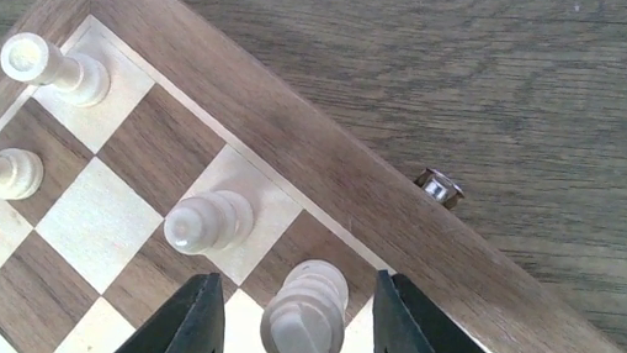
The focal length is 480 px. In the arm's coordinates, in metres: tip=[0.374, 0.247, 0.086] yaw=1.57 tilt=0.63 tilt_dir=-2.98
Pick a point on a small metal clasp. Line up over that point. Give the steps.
Small metal clasp: pixel (432, 182)
Spot straight below the gripper: (297, 303)
Gap right in the image ≈ 0.036 m
Gap up in the image ≈ 0.028 m
Image right, in the arm's axes = (cos(yaw), sin(yaw)) = (cos(1.57), sin(1.57)) = (0.001, 1.000)
Image up, in the arm's axes = (-sin(yaw), cos(yaw)) = (-1.000, 0.001)
Move = gap right * image right + gap up * image up = 0.036 * (0.001, 1.000) + 0.028 * (-1.000, 0.001) = (-0.028, 0.036) m
Target = tip + move = (0.374, 0.247) + (-0.028, 0.036) = (0.346, 0.283) m
Length of the move = sqrt((-0.028)^2 + 0.036^2) = 0.046 m
Lined up before moving (within 0.02 m)? 0.046 >= 0.02, so no
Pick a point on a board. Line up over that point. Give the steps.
Board: pixel (22, 293)
Spot straight below the gripper: (297, 303)
Gap right in the image ≈ -0.091 m
Gap up in the image ≈ -0.006 m (as if seen from straight overhead; perspective puts the point's pixel above the landing spot)
Image right, in the arm's axes = (cos(yaw), sin(yaw)) = (cos(1.57), sin(1.57)) = (0.001, 1.000)
Image up, in the arm's axes = (-sin(yaw), cos(yaw)) = (-1.000, 0.001)
Move = gap right * image right + gap up * image up = -0.091 * (0.001, 1.000) + (-0.006) * (-1.000, 0.001) = (0.006, -0.091) m
Target = tip + move = (0.374, 0.247) + (0.006, -0.091) = (0.380, 0.156) m
Length of the move = sqrt(0.006^2 + (-0.091)^2) = 0.091 m
Lined up before moving (within 0.02 m)? 0.091 >= 0.02, so no
